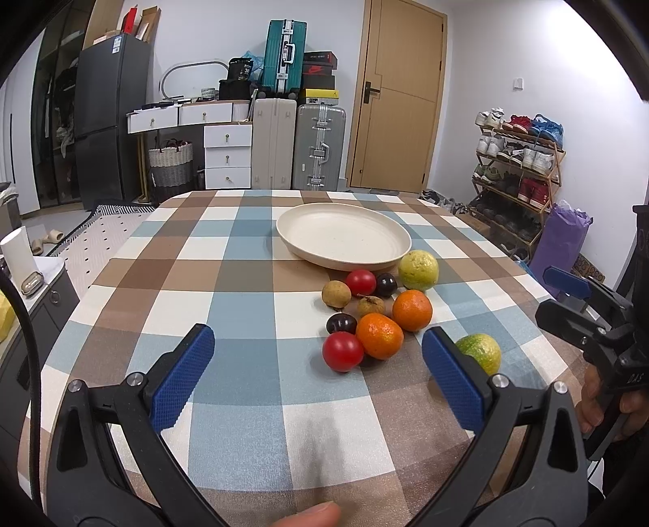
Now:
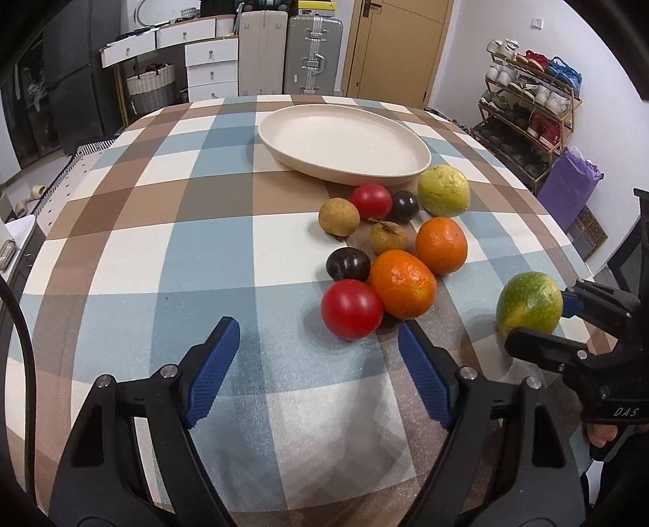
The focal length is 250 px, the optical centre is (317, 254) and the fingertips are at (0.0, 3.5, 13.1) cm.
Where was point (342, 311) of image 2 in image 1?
[336, 351]
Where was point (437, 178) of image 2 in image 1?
[410, 261]
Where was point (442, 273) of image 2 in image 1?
[413, 330]
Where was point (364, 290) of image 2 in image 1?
[351, 338]
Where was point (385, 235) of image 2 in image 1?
[368, 305]
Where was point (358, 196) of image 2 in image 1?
[350, 278]
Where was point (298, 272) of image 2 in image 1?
[306, 331]
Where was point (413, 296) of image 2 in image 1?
[383, 340]
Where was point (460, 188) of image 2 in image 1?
[429, 267]
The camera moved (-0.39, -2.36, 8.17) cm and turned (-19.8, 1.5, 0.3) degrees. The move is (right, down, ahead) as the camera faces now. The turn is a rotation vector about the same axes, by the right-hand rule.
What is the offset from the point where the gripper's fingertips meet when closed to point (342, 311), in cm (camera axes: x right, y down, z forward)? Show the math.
Match in image 1: (336, 351)
Lens distortion: too large to triangulate
Depth: about 13.3 cm
Right of the camera = (x - centre x) * depth / focal length = (342 - 317) * 13.3 / 250 = 1.3 cm
Down from the camera = (y - centre y) * depth / focal length = (311 - 254) * 13.3 / 250 = 3.0 cm
From the fingertips = (right, down, depth) - fingertips = (1.3, 3.0, 13.3) - (0.0, 3.5, 13.1) = (1.3, -0.5, 0.2) cm
Would the fingertips close on that exact spot? yes
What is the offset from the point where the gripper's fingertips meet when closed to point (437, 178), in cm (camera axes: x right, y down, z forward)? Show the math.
Match in image 1: (410, 261)
Lens distortion: too large to triangulate
Depth: about 22.3 cm
Right of the camera: about 12.0 cm
Down from the camera: about -7.6 cm
From the fingertips = (right, down, depth) - fingertips = (12.0, -7.6, 22.3) - (0.0, 3.5, 13.1) = (12.0, -11.1, 9.2) cm
Would the fingertips close on that exact spot? no
